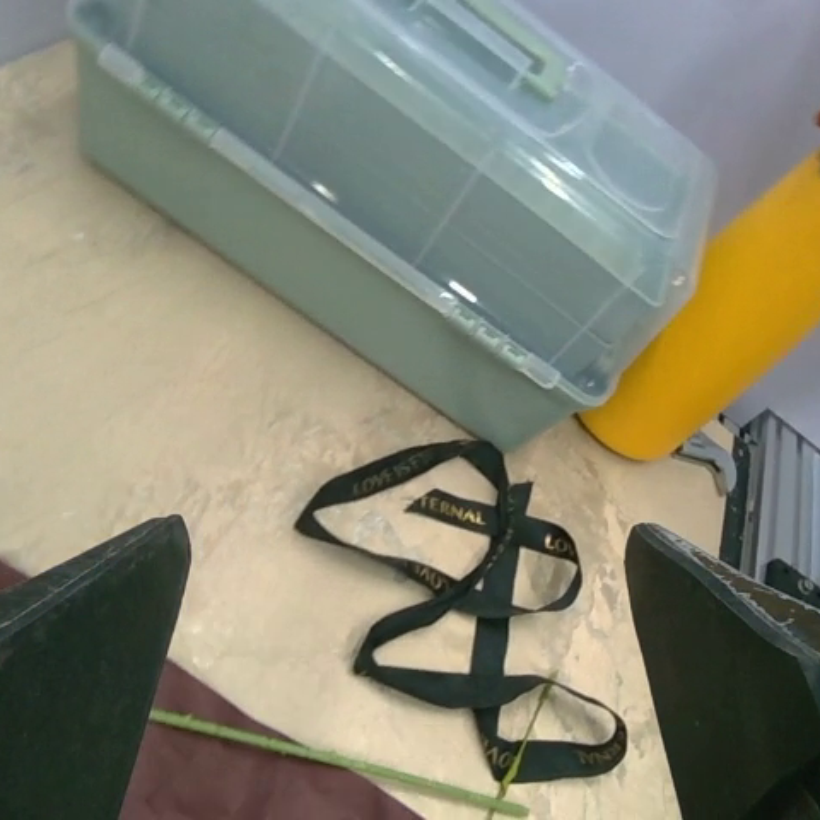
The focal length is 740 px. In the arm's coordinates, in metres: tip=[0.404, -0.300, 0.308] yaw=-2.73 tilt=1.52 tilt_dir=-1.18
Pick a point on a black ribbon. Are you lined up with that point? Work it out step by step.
Black ribbon: at (460, 581)
Going straight down, the gripper lands at: (160, 802)
Offset right in the picture ≈ 0.162 m
Offset up in the picture ≈ 0.149 m
Picture right, in the arm's axes = (cos(yaw), sin(yaw)) = (cos(-2.73), sin(-2.73)) = (-0.916, -0.400)
Picture up, in the arm's axes = (-sin(yaw), cos(yaw)) = (0.400, -0.916)
Move = offset right × picture right + offset up × picture up = 0.162 × (-0.916, -0.400) + 0.149 × (0.400, -0.916) = (-0.089, -0.201) m
Target = tip + move = (0.404, -0.300) + (-0.089, -0.201) = (0.315, -0.501) m
Length of the move = √((-0.089)² + (-0.201)²) = 0.220 m
Lined up (within 0.02 m)? 0.220 ≥ 0.02, so no
